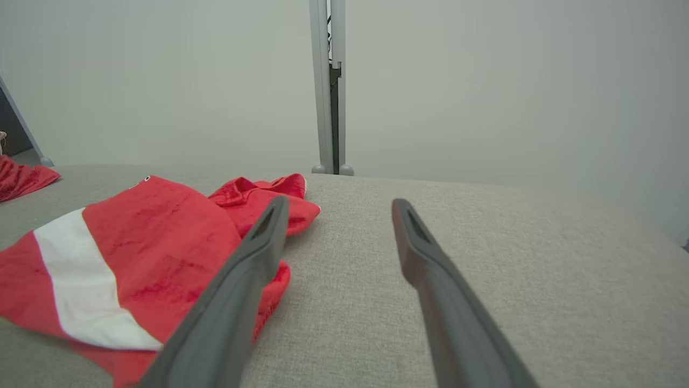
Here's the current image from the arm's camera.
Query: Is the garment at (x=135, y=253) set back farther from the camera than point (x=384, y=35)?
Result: No.
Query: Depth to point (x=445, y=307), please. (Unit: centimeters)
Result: 6
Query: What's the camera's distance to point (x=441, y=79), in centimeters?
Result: 57
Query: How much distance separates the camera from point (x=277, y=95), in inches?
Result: 25
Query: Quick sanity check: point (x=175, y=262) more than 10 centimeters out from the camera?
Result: Yes.
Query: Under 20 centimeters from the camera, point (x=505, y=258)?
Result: No.
